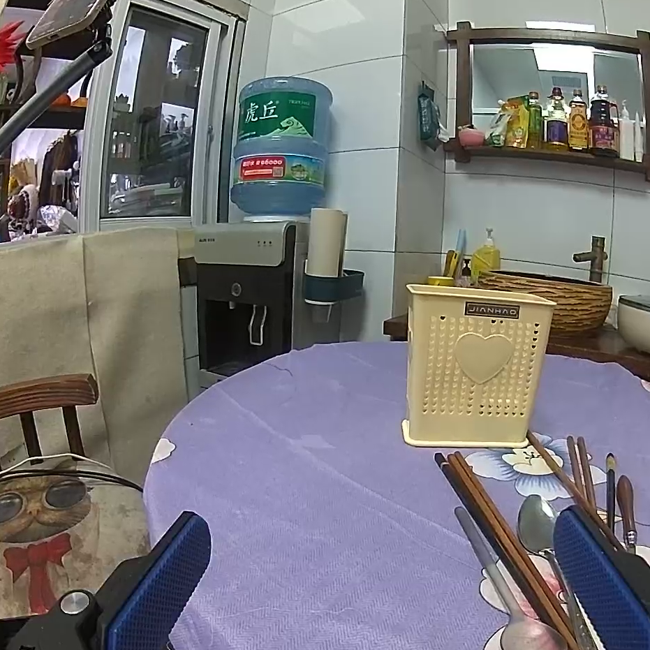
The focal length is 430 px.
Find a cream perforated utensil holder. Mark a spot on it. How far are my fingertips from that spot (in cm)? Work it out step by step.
Where the fingertips would meet: at (382, 501), depth ≈ 13.1 cm
Cream perforated utensil holder: at (478, 366), depth ≈ 40.2 cm
Ahead = object depth − fingertip depth = 40.2 − 13.1 = 27.1 cm
Right of the fingertips ≈ 9.1 cm
Down from the fingertips ≈ -5.7 cm
Total distance = √(ahead² + right² + down²) = √(27.1² + 9.1² + (-5.7)²) = 29.1 cm
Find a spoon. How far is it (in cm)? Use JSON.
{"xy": [523, 638], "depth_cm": 20.1}
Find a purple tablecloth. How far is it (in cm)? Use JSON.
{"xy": [329, 547], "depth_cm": 27.6}
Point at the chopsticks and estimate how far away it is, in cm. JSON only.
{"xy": [495, 534], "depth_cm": 29.2}
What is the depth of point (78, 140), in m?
0.73
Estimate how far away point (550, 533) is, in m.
0.28
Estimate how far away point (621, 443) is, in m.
0.43
